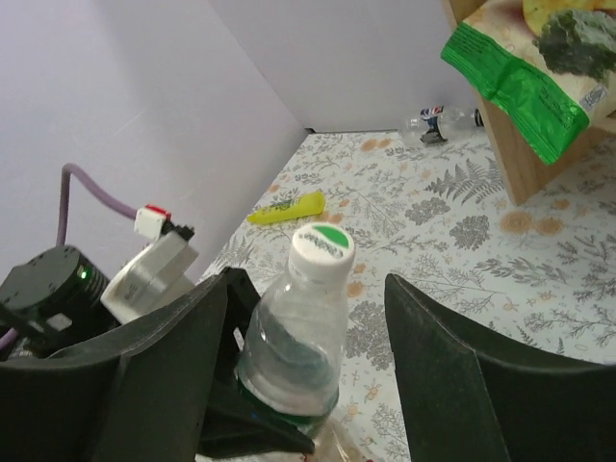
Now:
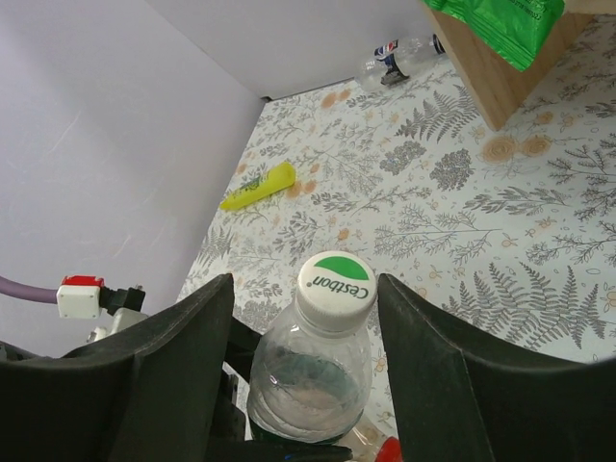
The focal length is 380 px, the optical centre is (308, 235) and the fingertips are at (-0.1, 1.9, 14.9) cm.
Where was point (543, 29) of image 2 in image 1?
[570, 136]
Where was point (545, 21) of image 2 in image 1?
[572, 131]
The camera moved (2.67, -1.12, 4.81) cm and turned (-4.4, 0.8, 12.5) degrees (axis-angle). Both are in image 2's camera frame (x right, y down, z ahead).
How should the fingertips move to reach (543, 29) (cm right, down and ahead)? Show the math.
Match in image 1: (570, 136)
Lens distortion: small
Without the rotation = (570, 136) rotated by (4.4, -0.8, -12.5) degrees = (538, 50)
Disparity in y = 50 - 29 = 21 px
Pixels from centre = 50 - 235 = -185 px
Depth = (focal length * move down - pixels from centre * move ahead) / disparity = (380 * (-1.12) - (-185) * 4.81) / 21 = (-425.6 - (-889.85)) / 21 = 464.25 / 21 = 22.1 cm
Right of the camera: about 13.9 cm
Down from the camera: about -12.2 cm
Offset = (right, down, depth) - fingertips = (13.9, -12.2, 22.1) - (-0.1, 1.9, 14.9) = (14.0, -14.1, 7.2) cm
Is that point where the fingertips would close? no
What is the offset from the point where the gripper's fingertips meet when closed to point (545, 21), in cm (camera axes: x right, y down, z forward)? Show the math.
Match in image 1: (572, 131)
Lens distortion: small
Without the rotation = (572, 131) rotated by (4.4, -0.8, -12.5) degrees = (540, 44)
Disparity in y = 44 - 21 = 23 px
Pixels from centre = 44 - 235 = -191 px
Depth = (focal length * move down - pixels from centre * move ahead) / disparity = (380 * (-1.12) - (-191) * 4.81) / 23 = (-425.6 - (-918.71)) / 23 = 493.11 / 23 = 21.4 cm
Right of the camera: about 13.6 cm
Down from the camera: about -12.2 cm
Offset = (right, down, depth) - fingertips = (13.6, -12.2, 21.4) - (-0.1, 1.9, 14.9) = (13.7, -14.1, 6.5) cm
Is that point where the fingertips would close? no
